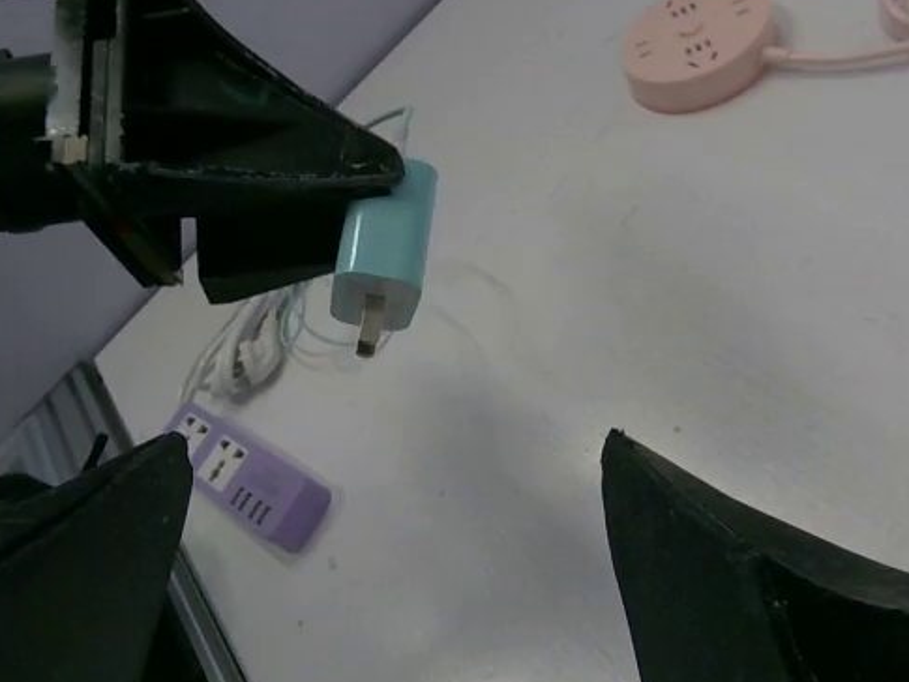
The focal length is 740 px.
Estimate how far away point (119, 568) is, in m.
0.114
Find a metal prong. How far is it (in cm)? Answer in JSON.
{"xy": [375, 304], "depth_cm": 22.3}
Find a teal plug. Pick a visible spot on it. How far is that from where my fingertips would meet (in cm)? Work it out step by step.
Where the fingertips would meet: pixel (391, 453), depth ≈ 14.9 cm
Teal plug: pixel (385, 242), depth ≈ 21.6 cm
Ahead = object depth - fingertip depth = 21.6 - 14.9 = 6.7 cm
Right of the fingertips ≈ -0.4 cm
Down from the fingertips ≈ -5.3 cm
Straight-line distance = sqrt(ahead^2 + right^2 + down^2) = sqrt(6.7^2 + (-0.4)^2 + (-5.3)^2) = 8.6 cm
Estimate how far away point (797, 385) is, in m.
0.375
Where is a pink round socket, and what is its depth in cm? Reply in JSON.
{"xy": [692, 47], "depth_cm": 49.4}
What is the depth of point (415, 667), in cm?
40.1
